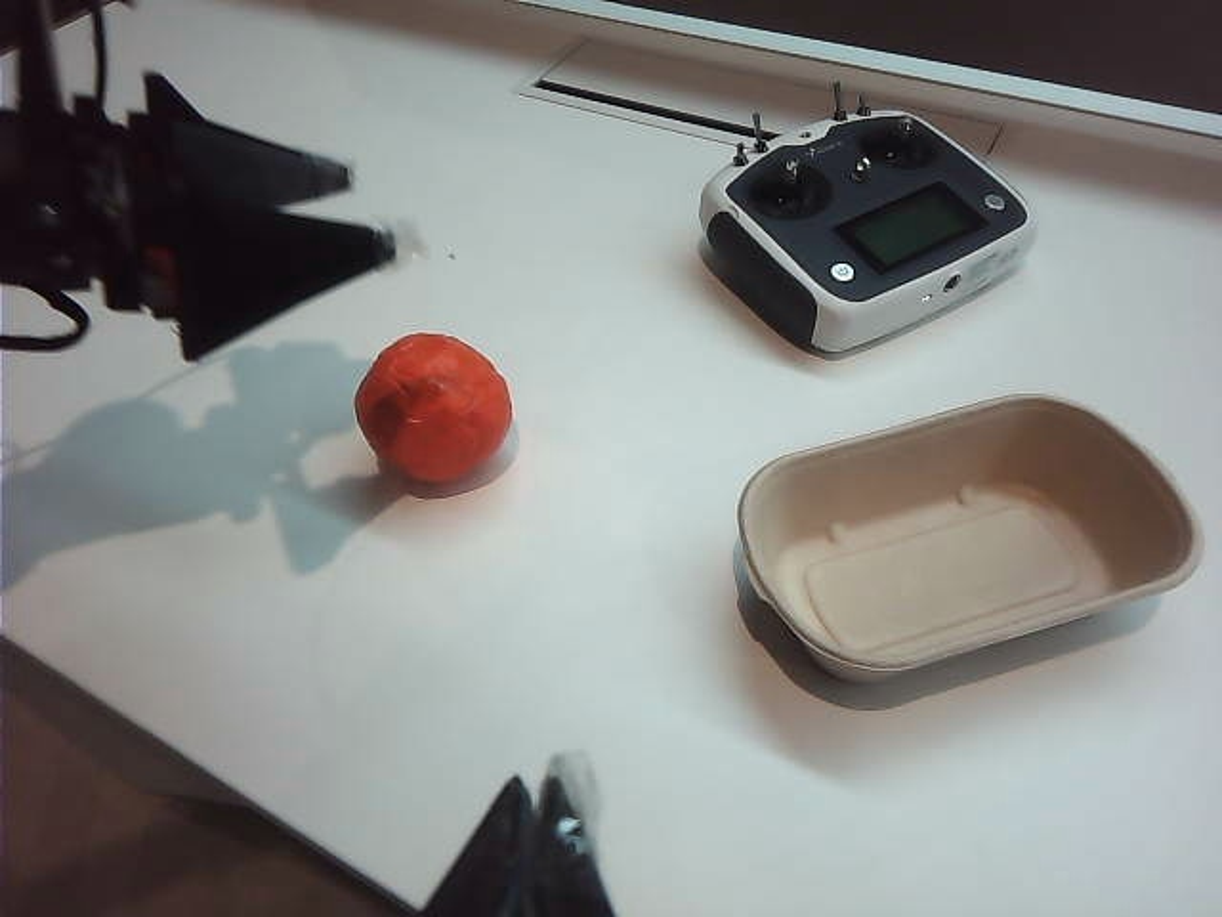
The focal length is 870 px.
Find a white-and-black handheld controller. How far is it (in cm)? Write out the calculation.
Pixel: (850, 224)
Edges: (741, 144), (953, 301)
Size in the image = √((953 - 741)² + (301 - 144)²) = 264 px
Physical size ≈ 16.7 cm
Distance from the camera = focal length · physical size / size in the image = 870 · 16.7 / 264 = 55.0 cm
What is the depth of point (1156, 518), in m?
0.381
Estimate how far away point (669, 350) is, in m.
0.521
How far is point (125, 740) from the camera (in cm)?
40.2
